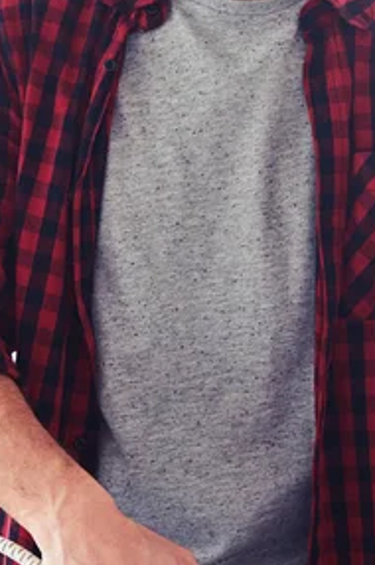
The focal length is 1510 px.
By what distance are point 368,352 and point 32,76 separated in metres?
0.38

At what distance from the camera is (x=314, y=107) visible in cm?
131

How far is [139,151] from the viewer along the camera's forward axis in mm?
1331

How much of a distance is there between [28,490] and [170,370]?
0.21 metres

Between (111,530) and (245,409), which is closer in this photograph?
(111,530)

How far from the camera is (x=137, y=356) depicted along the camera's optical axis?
1.30m

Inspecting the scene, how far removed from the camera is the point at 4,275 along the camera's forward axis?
1.32 metres

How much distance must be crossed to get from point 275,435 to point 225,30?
37 cm

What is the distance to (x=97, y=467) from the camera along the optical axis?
4.42 ft

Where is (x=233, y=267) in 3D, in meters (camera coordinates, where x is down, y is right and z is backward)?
(-0.01, 0.04, -1.29)

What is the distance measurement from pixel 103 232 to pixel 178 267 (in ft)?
0.25

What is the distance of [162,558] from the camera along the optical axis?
3.49 feet

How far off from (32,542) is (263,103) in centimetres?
44

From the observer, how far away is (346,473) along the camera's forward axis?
1322mm

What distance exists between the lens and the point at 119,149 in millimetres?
1334

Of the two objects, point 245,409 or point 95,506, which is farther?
point 245,409

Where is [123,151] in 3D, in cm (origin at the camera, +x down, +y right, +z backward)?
(-12, -6, -133)

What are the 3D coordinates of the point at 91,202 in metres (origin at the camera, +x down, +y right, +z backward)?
(-0.07, -0.08, -1.32)

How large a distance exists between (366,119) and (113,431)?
352 millimetres

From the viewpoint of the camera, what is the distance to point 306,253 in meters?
1.30
